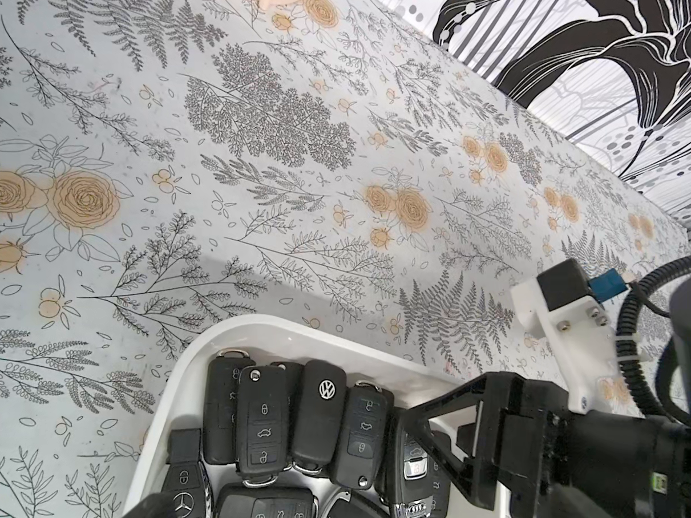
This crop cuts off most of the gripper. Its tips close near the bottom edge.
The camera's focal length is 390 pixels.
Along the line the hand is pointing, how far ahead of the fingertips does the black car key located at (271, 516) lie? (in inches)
Approximately 4.0 in.
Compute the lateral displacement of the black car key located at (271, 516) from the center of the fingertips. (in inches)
2.2 in left.
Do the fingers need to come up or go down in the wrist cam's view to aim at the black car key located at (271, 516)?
Down.
